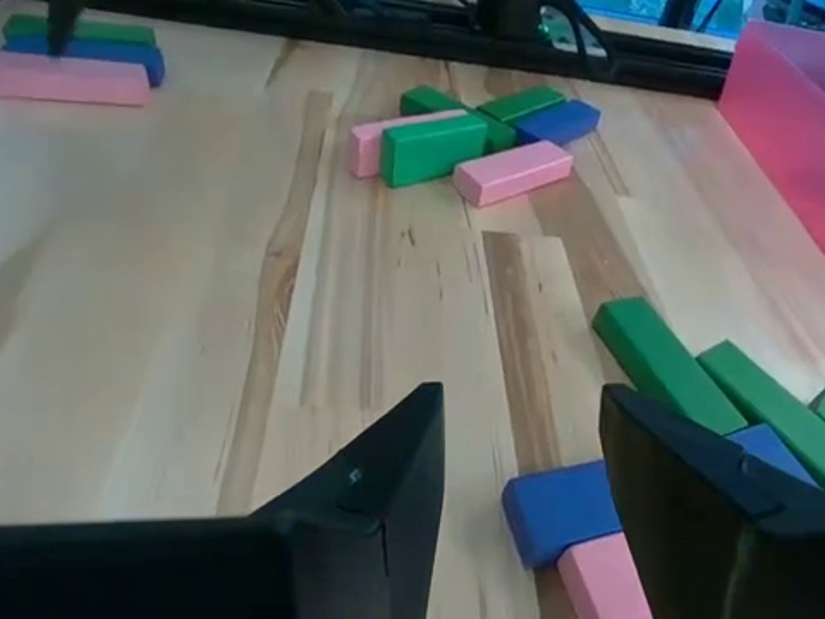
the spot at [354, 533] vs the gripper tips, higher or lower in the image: lower
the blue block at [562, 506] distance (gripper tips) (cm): 8.1
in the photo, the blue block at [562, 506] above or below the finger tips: below
